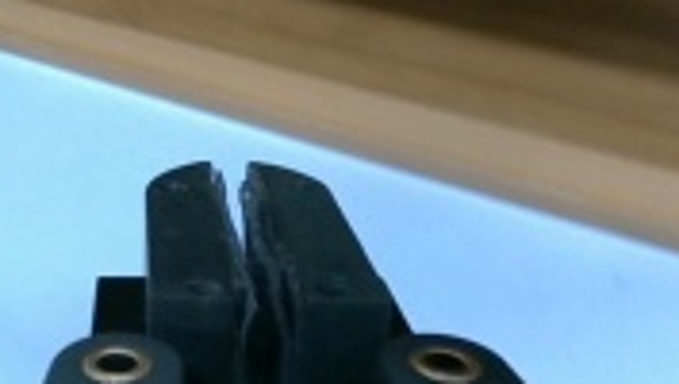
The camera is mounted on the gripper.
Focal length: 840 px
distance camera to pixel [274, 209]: 9.1 centimeters
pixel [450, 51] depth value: 28.8 centimeters
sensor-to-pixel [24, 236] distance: 24.0 centimeters
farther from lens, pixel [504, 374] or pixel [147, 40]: pixel [147, 40]
